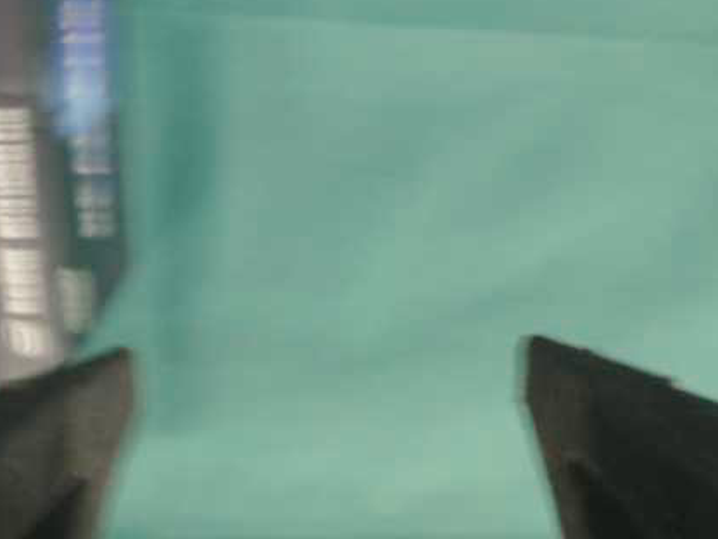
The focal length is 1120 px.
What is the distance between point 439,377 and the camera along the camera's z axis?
418 mm

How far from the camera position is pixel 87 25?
1.129 feet

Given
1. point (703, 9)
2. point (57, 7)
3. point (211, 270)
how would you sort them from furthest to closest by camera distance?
point (211, 270) → point (703, 9) → point (57, 7)

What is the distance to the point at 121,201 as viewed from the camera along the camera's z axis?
0.394m

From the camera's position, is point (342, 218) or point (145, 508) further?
point (145, 508)

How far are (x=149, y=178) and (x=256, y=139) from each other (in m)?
0.041

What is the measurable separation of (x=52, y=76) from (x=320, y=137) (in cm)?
10.2

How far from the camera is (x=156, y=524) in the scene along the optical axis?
448 mm

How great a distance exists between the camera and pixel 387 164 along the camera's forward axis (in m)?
0.389

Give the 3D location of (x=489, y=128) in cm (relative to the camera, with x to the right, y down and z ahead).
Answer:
(4.4, -4.7, 38.2)

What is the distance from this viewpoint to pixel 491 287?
1.324ft

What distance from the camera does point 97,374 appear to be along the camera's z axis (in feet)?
0.471

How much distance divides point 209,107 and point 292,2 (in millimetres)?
45

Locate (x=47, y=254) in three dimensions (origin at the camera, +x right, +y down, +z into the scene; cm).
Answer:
(-8.7, -0.4, 31.2)

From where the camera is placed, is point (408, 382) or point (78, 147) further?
point (408, 382)

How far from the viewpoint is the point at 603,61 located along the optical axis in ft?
1.220

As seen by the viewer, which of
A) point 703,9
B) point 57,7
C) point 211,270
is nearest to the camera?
point 57,7

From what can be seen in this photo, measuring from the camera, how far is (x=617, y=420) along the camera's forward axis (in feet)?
0.397

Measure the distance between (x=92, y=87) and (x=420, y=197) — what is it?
0.116 meters

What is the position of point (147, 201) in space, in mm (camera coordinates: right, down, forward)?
(-75, -24, 398)

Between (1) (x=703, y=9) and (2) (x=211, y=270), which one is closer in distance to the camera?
(1) (x=703, y=9)

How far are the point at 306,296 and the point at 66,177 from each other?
110 mm

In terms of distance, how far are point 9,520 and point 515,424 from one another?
32.2 cm
